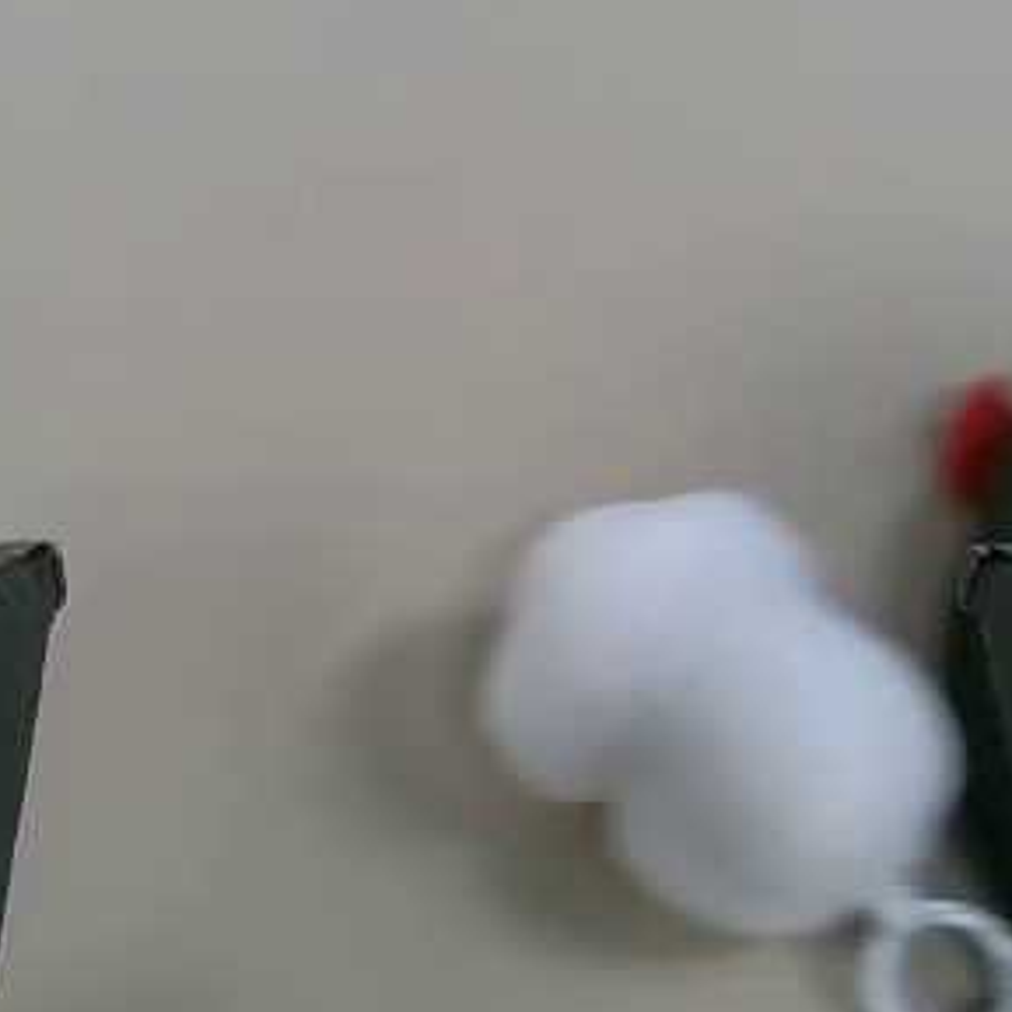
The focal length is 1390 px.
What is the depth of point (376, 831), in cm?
19.8
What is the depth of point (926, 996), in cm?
18.7
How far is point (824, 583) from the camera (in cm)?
22.5
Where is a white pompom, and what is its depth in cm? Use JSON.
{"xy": [768, 754], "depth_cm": 19.4}
